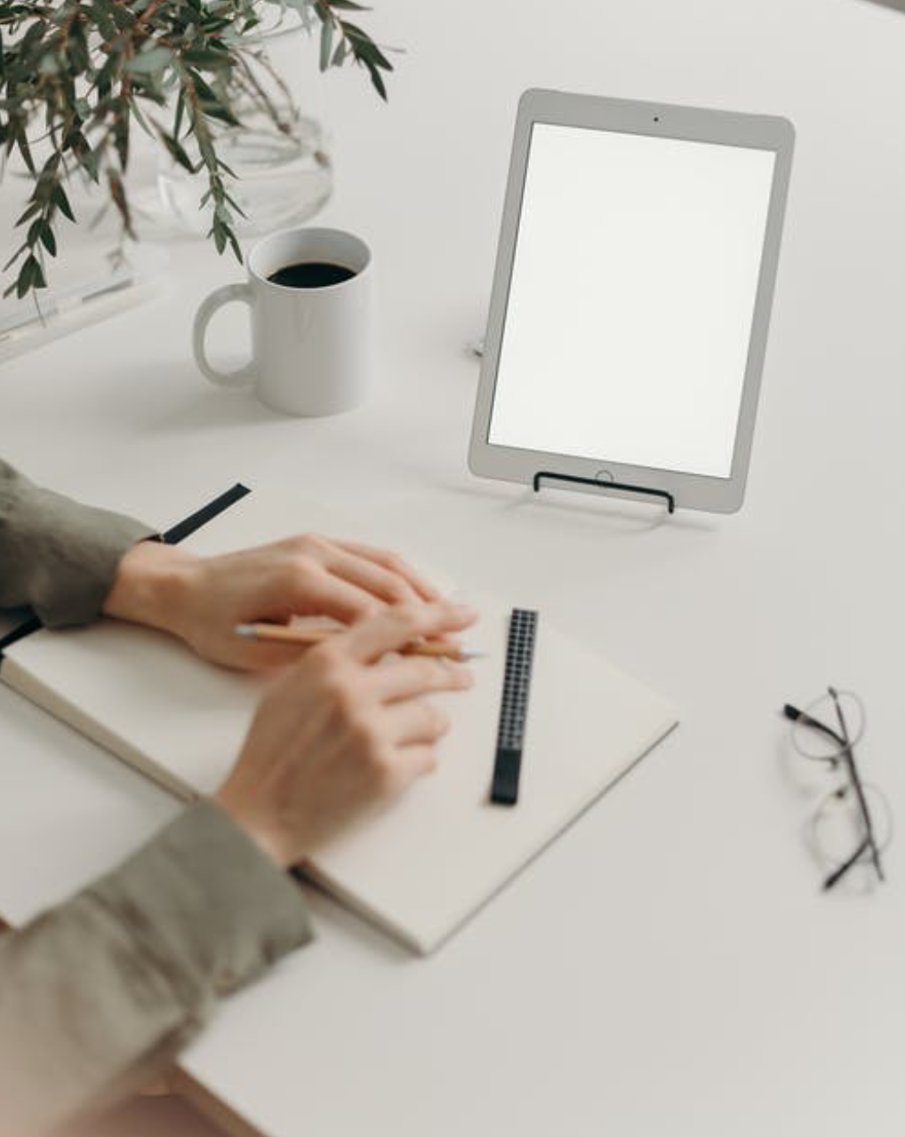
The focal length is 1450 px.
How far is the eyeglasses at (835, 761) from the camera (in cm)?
93.1
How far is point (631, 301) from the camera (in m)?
1.109
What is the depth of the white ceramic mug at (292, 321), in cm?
118.9
